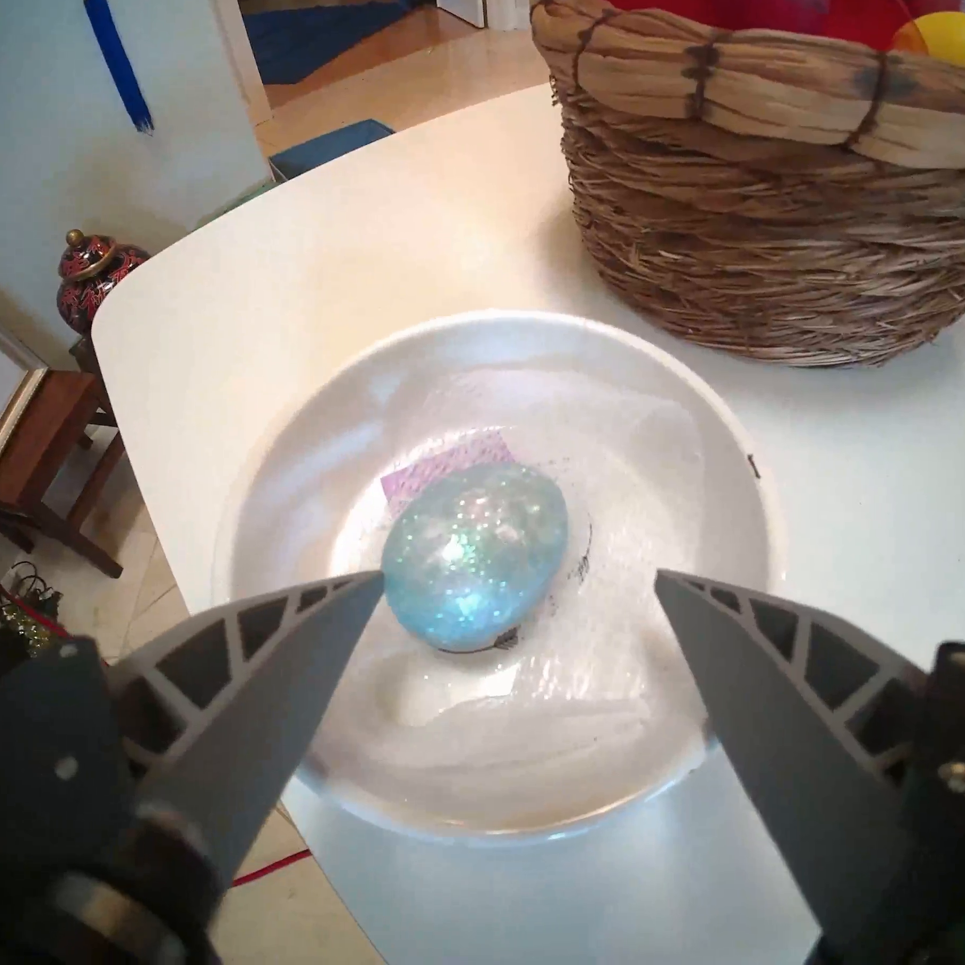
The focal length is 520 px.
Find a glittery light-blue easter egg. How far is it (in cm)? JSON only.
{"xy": [474, 551], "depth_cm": 11.9}
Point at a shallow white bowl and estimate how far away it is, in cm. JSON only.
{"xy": [526, 742], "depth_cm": 12.5}
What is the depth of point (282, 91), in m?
2.455
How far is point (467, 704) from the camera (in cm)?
13.6
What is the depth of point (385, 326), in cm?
23.9
